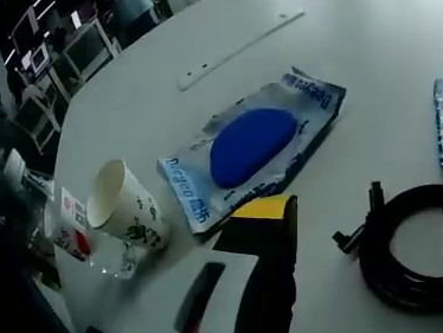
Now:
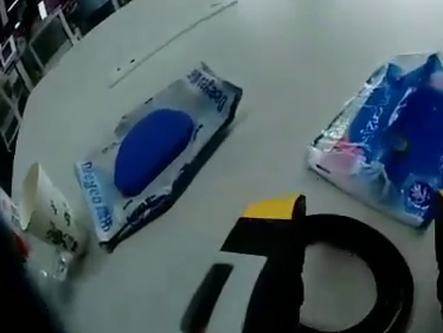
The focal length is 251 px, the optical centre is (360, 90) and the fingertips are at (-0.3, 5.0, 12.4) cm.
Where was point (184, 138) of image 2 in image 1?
[288, 132]
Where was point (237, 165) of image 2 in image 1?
[348, 153]
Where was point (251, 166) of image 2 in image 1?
[362, 153]
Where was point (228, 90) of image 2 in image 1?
[331, 90]
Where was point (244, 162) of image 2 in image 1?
[354, 150]
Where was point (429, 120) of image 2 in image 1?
out of view
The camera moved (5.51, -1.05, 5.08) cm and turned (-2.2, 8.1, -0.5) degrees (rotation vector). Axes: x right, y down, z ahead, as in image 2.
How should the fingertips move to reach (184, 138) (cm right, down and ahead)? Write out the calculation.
Match in image 1: (288, 132)
Lens distortion: too large to triangulate
Depth: about 18.5 cm
Right of the camera: about -16.2 cm
Down from the camera: about 4.4 cm
Offset = (right, down, depth) - fingertips = (-16.2, 4.4, 18.5) - (-0.3, 5.0, 12.4) = (-15.9, -0.6, 6.1) cm
Between the fingers? no
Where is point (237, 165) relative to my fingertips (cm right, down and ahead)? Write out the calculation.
Match in image 1: (348, 153)
Lens distortion: too large to triangulate
Depth: about 18.2 cm
Right of the camera: about -10.1 cm
Down from the camera: about 6.2 cm
Offset = (right, down, depth) - fingertips = (-10.1, 6.2, 18.2) - (-0.3, 5.0, 12.4) = (-9.8, 1.2, 5.8) cm
Between the fingers? no
